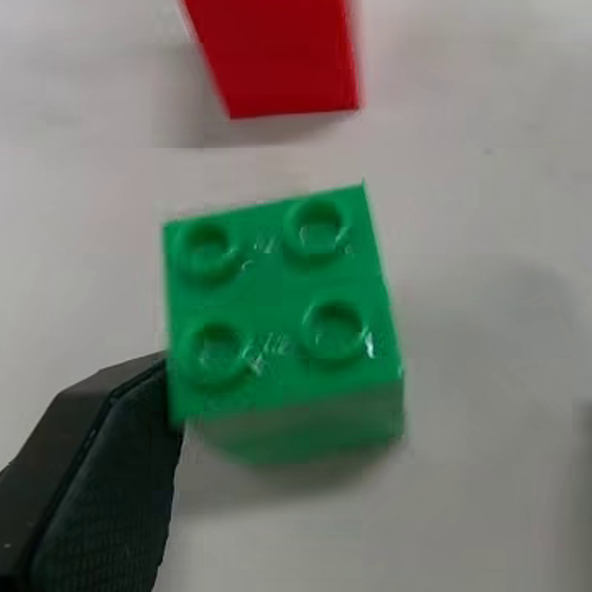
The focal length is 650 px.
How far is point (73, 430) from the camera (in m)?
0.071
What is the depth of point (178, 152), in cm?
13.6
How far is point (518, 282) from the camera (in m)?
0.121
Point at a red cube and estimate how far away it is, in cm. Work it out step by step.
Position in the image: (267, 22)
Edge pixels: (191, 29), (352, 18)
Size in pixels = √((352 - 191)² + (29 - 18)²) = 161 px
True size ≈ 3.0 cm
Depth = focal length × true size / size in pixels = 650 × 3.0 / 161 = 12.1 cm
